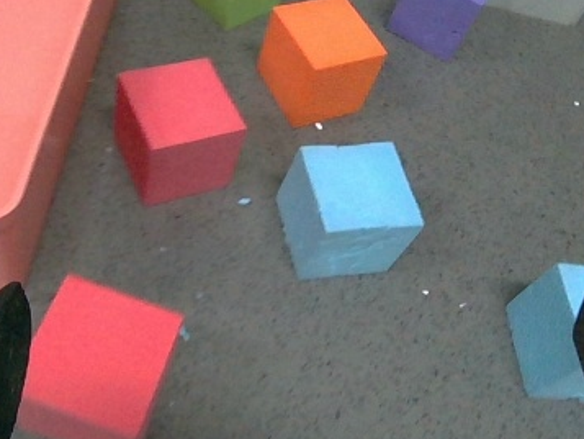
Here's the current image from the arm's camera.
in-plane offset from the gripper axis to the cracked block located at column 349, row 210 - right: 5.2 cm, down: 12.4 cm
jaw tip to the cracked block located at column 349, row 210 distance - 26.8 cm
